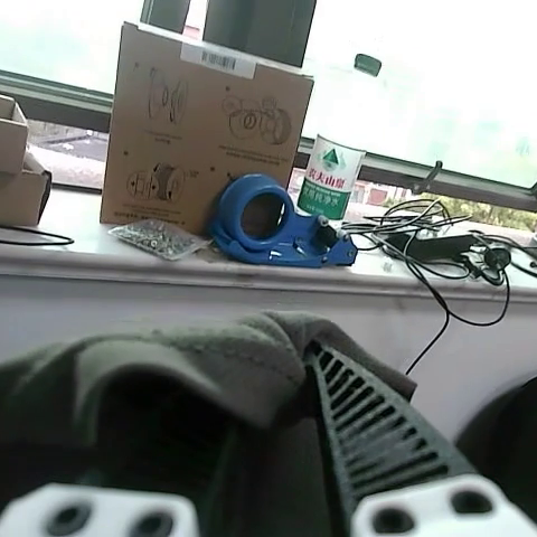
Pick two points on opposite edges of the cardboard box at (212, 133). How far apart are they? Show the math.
Physical size ≈ 18.1 cm
Edges: (111, 121), (296, 144)
Size in the image = √((296 - 111)² + (144 - 121)²) = 186 px
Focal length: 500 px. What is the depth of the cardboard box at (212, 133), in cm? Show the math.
Distance from the camera = focal length × physical size / size in the image = 500 × 18.1 / 186 = 48.7 cm
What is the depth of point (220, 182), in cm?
52.4
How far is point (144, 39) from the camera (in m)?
0.449
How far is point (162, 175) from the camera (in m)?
0.502
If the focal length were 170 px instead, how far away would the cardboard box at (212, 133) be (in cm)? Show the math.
Distance from the camera = focal length × physical size / size in the image = 170 × 18.1 / 186 = 16.5 cm
